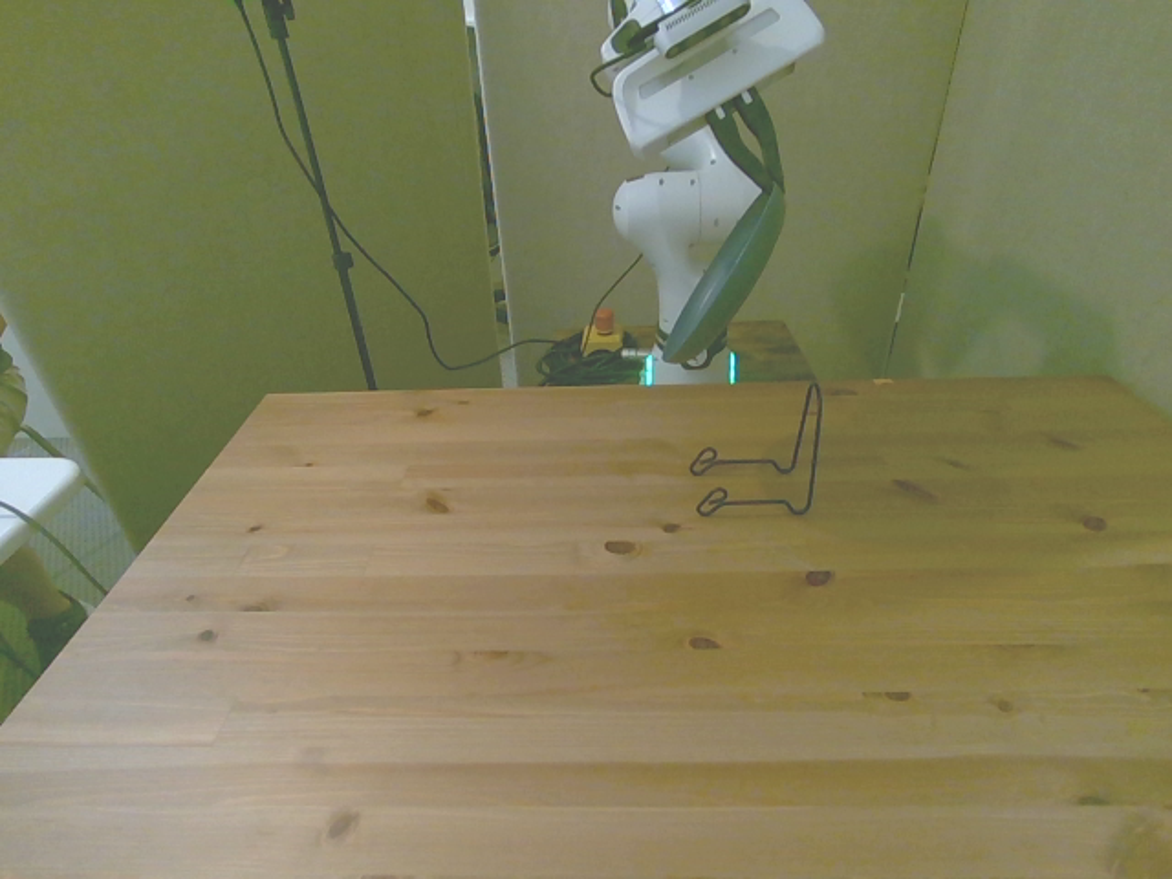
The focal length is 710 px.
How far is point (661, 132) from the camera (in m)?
0.682
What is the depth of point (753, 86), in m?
0.653
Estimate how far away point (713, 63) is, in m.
0.654
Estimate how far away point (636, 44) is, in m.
0.661
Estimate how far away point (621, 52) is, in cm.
66.2
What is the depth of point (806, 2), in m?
0.637
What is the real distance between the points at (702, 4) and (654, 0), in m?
0.044
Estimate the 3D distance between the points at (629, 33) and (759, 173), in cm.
17.6
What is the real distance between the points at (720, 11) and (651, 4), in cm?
6.4
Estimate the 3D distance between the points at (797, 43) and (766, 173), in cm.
11.6
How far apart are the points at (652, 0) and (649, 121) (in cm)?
10.2
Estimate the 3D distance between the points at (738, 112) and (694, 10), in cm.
9.7
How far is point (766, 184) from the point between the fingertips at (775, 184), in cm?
1.1
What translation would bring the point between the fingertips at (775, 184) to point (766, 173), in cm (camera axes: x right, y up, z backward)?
-1.1, 0.7, 0.9
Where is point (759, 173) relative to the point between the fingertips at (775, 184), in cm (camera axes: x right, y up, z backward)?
-1.7, 0.7, 0.8
